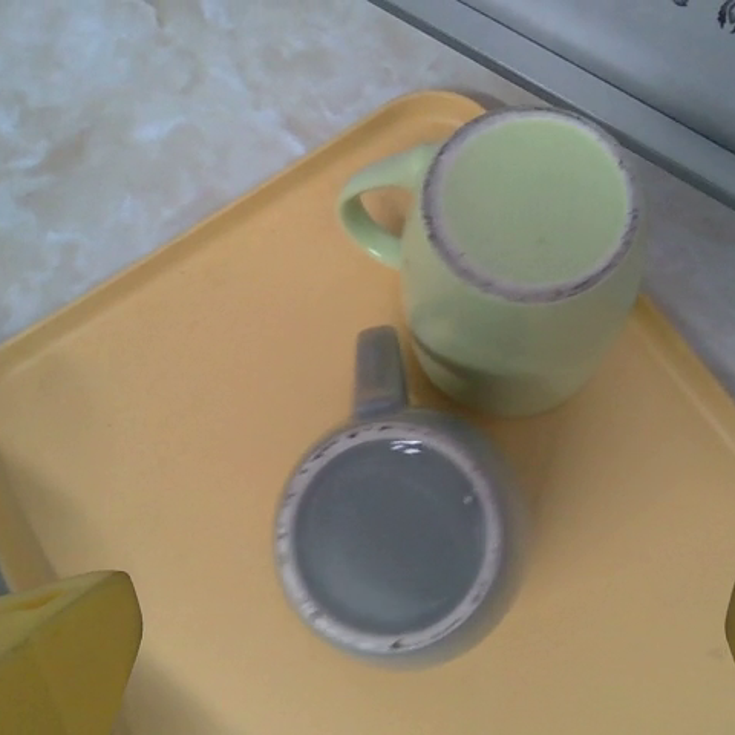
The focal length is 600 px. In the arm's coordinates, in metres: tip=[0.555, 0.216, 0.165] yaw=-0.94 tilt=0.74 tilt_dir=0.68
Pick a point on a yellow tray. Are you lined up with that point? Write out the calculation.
Yellow tray: at (129, 437)
Going straight down, the gripper lands at: (441, 587)
Gap right in the picture ≈ -0.132 m
Gap up in the picture ≈ 0.055 m
Picture right, in the arm's axes = (cos(yaw), sin(yaw)) = (cos(-0.94), sin(-0.94)) = (0.590, -0.808)
Picture up, in the arm's axes = (-sin(yaw), cos(yaw)) = (0.808, 0.590)
Move = gap right × picture right + gap up × picture up = -0.132 × (0.590, -0.808) + 0.055 × (0.808, 0.590) = (-0.033, 0.139) m
Target = tip + move = (0.555, 0.216) + (-0.033, 0.139) = (0.522, 0.355) m
Distance to move = √((-0.033)² + 0.139²) = 0.143 m
Lined up (within 0.02 m)? 0.143 ≥ 0.02, so no
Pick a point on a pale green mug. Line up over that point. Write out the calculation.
Pale green mug: at (516, 256)
Going straight down, the gripper lands at: (441, 587)
Gap right in the picture ≈ 0.021 m
Gap up in the picture ≈ 0.079 m
Picture right, in the arm's axes = (cos(yaw), sin(yaw)) = (cos(-0.94), sin(-0.94)) = (0.590, -0.808)
Picture up, in the arm's axes = (-sin(yaw), cos(yaw)) = (0.808, 0.590)
Move = gap right × picture right + gap up × picture up = 0.021 × (0.590, -0.808) + 0.079 × (0.808, 0.590) = (0.076, 0.030) m
Target = tip + move = (0.555, 0.216) + (0.076, 0.030) = (0.631, 0.246) m
Distance to move = √(0.076² + 0.030²) = 0.082 m
Lined up before moving (within 0.02 m)? 0.082 ≥ 0.02, so no
